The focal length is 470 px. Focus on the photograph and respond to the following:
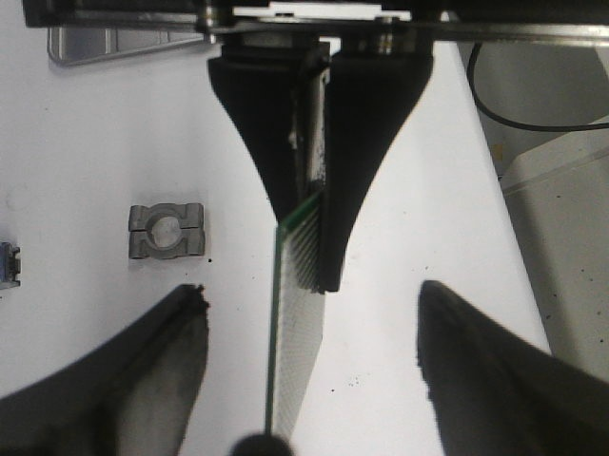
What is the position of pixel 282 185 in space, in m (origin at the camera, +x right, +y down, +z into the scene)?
(-0.006, -0.006, 0.125)

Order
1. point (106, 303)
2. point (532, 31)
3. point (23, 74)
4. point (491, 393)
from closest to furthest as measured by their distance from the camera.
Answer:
point (491, 393), point (532, 31), point (106, 303), point (23, 74)

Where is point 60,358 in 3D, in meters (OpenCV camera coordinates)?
(-0.168, 0.104, 0.324)

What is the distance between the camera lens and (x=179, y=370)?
0.092 metres

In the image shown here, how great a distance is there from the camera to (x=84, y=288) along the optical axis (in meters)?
0.336

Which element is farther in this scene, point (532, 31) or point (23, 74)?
point (23, 74)

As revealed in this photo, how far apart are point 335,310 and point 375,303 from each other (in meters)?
0.028

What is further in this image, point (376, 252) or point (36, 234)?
point (36, 234)

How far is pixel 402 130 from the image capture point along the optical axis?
1.150 ft

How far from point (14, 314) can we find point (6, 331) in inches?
0.47

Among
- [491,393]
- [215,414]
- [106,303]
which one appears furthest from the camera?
[106,303]

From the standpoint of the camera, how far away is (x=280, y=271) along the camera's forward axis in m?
0.097

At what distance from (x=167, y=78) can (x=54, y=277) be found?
17.5 cm

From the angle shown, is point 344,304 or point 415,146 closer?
point 344,304

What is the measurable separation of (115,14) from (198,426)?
0.882 feet

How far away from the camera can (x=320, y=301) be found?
0.522ft

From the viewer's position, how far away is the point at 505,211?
12.91 inches

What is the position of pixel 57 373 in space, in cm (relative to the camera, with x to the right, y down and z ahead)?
(-3.9, 2.6, 7.4)

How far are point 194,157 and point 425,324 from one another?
0.281 m

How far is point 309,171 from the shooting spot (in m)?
0.127

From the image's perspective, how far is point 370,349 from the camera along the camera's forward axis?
309 mm

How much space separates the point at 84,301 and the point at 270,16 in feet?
0.957

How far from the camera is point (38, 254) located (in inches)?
13.64
